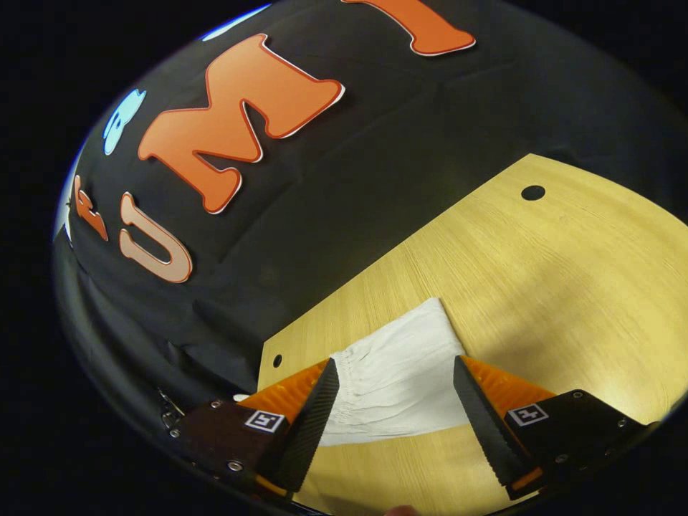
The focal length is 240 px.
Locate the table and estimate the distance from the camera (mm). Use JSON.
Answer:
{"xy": [573, 272], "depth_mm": 188}

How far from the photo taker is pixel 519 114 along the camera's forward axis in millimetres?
296

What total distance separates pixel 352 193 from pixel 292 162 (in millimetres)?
134

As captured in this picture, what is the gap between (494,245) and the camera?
33.1 cm

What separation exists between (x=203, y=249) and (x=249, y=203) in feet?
0.645

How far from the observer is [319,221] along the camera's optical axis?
0.462 m

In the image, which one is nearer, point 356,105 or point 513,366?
point 513,366

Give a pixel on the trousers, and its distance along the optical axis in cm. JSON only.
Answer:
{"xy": [394, 373], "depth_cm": 28.0}

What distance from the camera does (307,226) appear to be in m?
0.468

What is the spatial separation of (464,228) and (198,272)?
2.204 feet

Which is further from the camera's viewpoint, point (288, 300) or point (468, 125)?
point (288, 300)

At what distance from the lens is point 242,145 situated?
1.085 feet

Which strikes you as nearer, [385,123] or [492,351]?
[492,351]

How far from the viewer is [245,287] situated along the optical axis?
22.99 inches

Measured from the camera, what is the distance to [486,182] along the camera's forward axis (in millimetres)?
455

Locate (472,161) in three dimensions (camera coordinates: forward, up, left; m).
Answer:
(0.390, 0.239, -0.261)

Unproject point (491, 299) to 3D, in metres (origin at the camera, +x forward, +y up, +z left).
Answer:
(0.275, -0.068, -0.210)

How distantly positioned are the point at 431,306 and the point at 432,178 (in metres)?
0.289

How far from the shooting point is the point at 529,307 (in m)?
0.219
